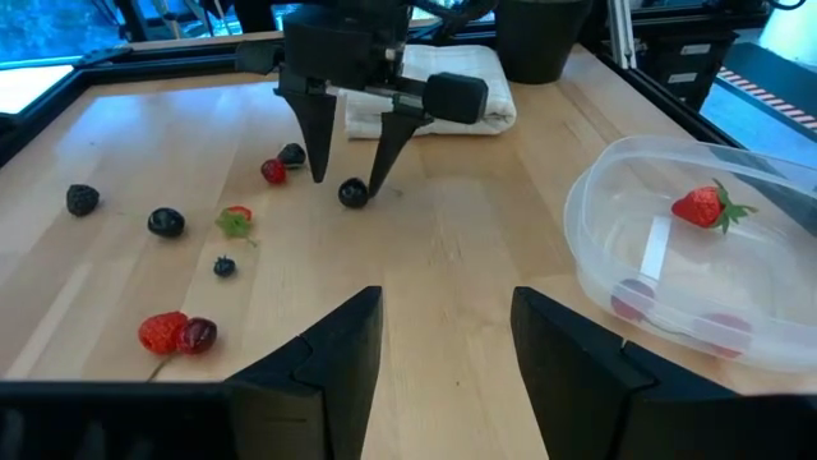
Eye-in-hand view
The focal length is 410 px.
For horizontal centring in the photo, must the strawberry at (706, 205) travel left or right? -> Left
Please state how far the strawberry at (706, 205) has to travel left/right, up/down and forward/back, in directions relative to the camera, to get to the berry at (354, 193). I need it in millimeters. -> Left 261mm, up 12mm, forward 43mm
